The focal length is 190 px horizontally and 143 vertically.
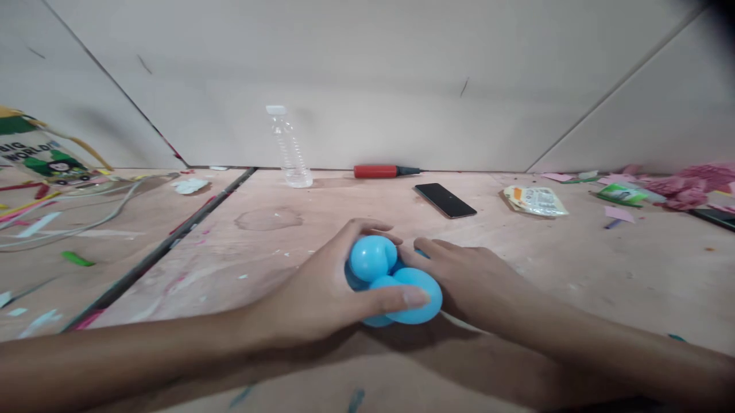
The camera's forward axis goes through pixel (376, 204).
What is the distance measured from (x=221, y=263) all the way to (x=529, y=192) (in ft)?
2.26

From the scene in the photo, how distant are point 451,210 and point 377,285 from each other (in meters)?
0.32

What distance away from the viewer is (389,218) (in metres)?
0.39

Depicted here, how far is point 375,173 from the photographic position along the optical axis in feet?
1.74

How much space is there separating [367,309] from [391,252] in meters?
0.07

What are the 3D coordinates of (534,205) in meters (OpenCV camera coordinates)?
(0.400, 0.005, 0.472)

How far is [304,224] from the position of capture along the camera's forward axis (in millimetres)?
356

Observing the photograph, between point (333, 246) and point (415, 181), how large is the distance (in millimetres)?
425

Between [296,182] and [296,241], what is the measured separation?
0.23 meters

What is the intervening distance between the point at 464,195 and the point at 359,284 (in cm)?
43.3

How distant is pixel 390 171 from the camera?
53.5 cm

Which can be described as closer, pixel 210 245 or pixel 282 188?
pixel 210 245

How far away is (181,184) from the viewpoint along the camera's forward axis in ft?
1.44

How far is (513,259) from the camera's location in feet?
1.03

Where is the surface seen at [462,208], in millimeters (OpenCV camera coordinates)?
(200, 15, 430)

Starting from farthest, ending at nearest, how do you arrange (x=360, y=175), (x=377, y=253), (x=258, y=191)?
(x=360, y=175), (x=258, y=191), (x=377, y=253)

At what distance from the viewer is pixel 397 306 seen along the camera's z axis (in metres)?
0.12

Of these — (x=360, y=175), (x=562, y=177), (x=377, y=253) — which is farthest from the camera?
(x=562, y=177)

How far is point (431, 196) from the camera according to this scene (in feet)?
1.53

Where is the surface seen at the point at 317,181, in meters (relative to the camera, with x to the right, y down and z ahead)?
(-0.163, -0.085, 0.516)

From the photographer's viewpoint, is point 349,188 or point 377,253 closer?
point 377,253

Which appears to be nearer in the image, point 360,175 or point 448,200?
point 448,200

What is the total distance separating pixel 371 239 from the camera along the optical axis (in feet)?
0.60
